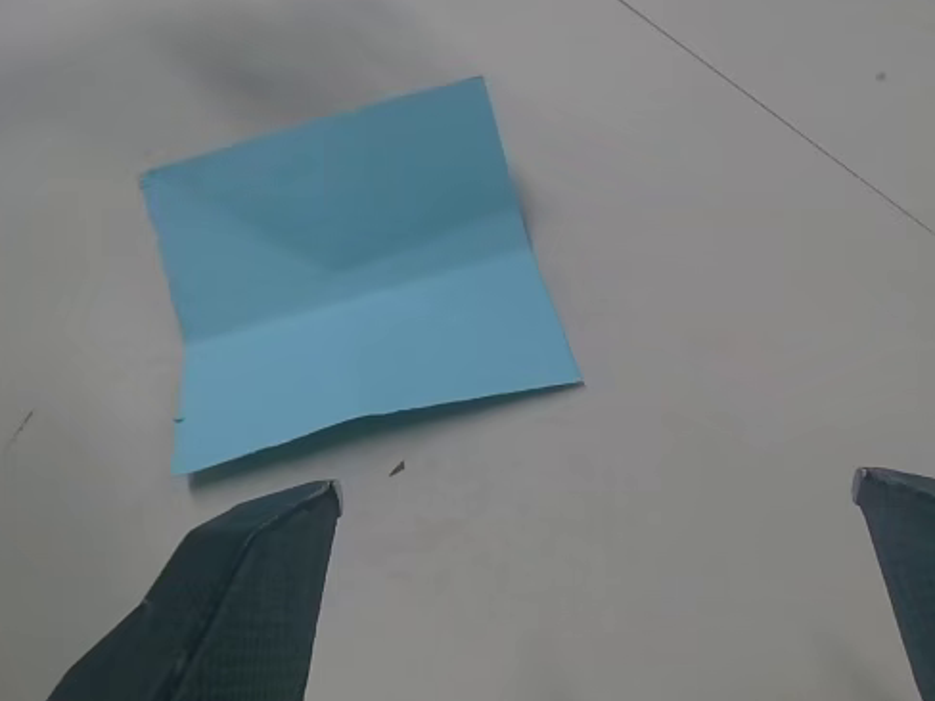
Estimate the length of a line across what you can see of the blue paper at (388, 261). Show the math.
Real size ≈ 12.3 cm
Edges: (177, 311), (524, 230)
Apparent size = √((524 - 177)² + (311 - 230)²) = 356 px
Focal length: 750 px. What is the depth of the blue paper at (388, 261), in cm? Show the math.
Distance from the camera = focal length × real size / apparent size = 750 × 12.3 / 356 = 25.9 cm
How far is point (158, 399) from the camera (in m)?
0.242
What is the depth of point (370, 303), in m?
0.259
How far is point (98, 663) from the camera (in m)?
0.060
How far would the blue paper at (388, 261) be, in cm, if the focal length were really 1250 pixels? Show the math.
Distance from the camera = focal length × real size / apparent size = 1250 × 12.3 / 356 = 43.2 cm
